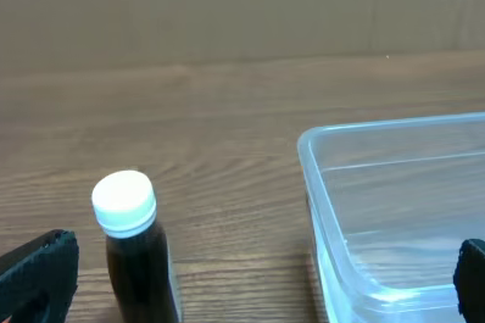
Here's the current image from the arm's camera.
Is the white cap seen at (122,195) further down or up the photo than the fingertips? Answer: Up
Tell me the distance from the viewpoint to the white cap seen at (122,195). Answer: About 7.7 inches
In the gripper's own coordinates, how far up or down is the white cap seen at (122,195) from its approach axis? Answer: 2.0 inches down
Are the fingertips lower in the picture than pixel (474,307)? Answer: No
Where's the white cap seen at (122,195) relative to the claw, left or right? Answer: Left
